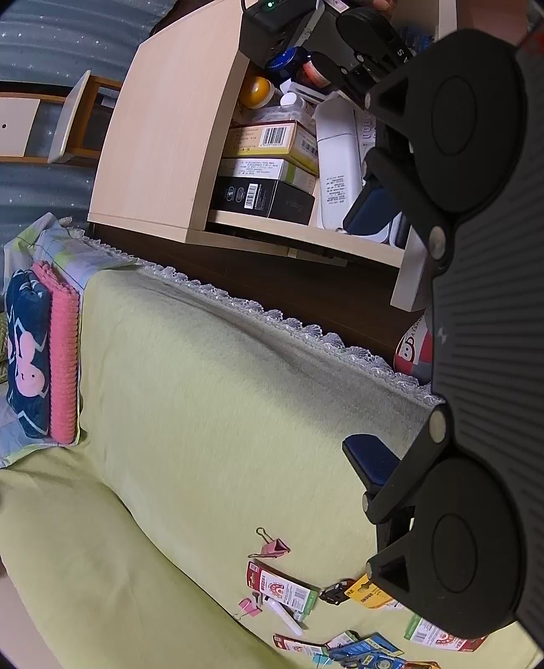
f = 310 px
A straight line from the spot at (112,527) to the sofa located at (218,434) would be 568mm long.
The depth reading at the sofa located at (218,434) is 412mm.
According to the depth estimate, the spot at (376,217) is 115mm from the camera.
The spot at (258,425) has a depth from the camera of 375mm.
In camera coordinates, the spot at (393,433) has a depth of 341mm.
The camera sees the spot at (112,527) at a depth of 640mm.
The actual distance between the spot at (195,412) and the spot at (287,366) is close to 148mm.
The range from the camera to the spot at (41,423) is 670mm.
